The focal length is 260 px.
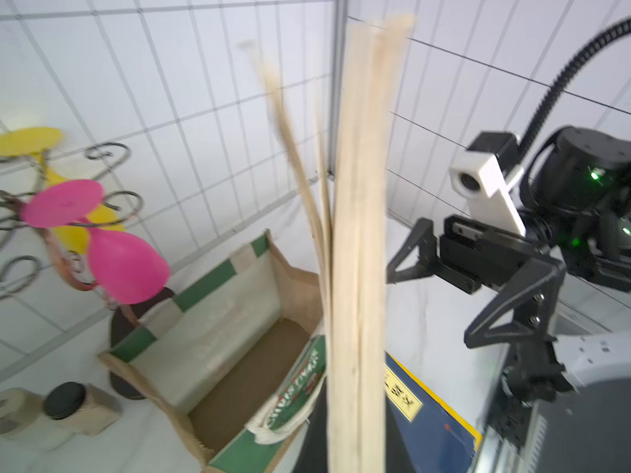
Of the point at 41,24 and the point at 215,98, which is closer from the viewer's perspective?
the point at 41,24

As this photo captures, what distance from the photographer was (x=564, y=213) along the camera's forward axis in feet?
0.727

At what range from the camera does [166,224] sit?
647 millimetres

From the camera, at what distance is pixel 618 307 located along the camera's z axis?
1.742ft

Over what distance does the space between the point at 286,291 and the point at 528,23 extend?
629 millimetres

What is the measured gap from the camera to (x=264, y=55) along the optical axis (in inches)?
23.57

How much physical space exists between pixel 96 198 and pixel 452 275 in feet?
1.356

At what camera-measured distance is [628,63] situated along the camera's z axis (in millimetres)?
360

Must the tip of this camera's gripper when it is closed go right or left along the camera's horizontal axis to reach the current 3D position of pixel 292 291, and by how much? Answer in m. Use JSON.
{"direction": "left", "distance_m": 0.051}

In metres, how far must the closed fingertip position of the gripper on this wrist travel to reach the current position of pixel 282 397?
0.242

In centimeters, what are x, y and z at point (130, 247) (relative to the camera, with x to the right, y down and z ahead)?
(-25.9, 1.5, 41.8)

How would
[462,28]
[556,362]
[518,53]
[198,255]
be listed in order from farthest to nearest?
[198,255] → [462,28] → [518,53] → [556,362]

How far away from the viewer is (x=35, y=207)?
1.105 ft

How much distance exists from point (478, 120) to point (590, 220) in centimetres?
42.6

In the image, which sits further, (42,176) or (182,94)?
(182,94)

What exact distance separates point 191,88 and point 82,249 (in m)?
0.328

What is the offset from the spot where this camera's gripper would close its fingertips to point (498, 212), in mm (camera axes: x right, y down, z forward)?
(145, -70, 116)

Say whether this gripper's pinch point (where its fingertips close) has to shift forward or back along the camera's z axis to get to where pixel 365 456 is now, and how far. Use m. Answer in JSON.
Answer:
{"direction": "back", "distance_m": 0.036}

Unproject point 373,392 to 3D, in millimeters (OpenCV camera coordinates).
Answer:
(14, 35, 62)

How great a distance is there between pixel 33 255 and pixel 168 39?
16.07 inches

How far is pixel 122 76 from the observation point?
18.66 inches

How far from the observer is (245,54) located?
593mm

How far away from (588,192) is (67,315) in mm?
836

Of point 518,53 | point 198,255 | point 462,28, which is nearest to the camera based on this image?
point 518,53

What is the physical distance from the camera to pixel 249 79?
62.7 centimetres

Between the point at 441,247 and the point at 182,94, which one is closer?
the point at 441,247

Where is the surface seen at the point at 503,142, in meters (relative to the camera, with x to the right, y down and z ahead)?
(0.139, -0.065, 0.179)
